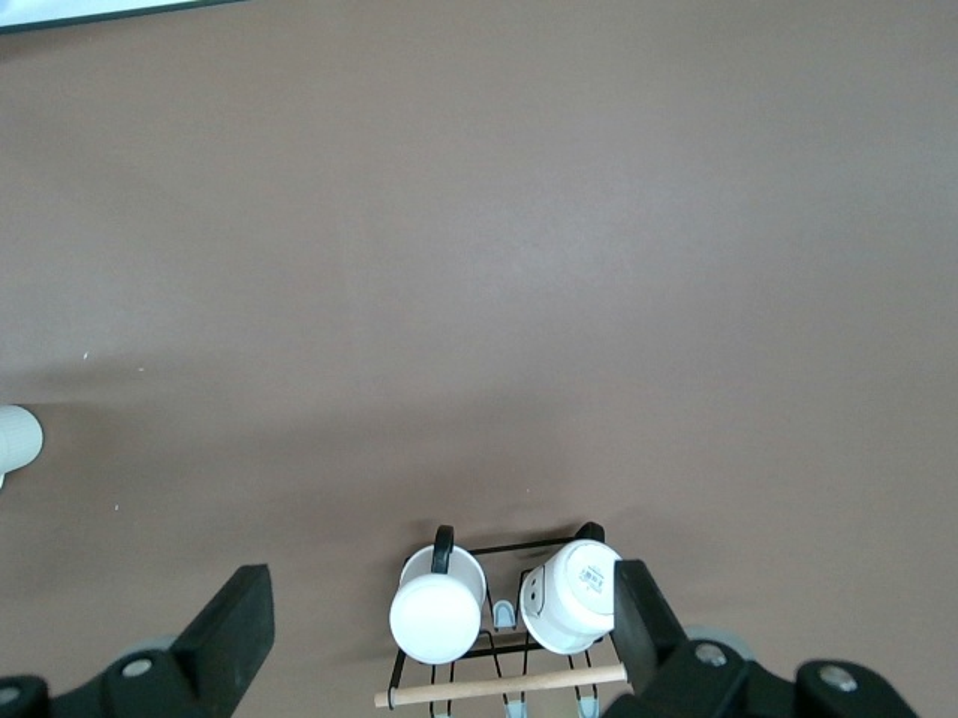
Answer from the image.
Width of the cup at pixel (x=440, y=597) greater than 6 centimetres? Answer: yes
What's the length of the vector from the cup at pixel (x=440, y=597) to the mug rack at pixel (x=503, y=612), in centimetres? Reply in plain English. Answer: The distance of the cup at pixel (x=440, y=597) from the mug rack at pixel (x=503, y=612) is about 6.9 centimetres.
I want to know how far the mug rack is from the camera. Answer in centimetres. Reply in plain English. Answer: The z-distance from the camera to the mug rack is 57.5 centimetres.
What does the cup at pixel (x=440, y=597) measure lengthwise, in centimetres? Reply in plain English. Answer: The actual length of the cup at pixel (x=440, y=597) is close to 12.4 centimetres.
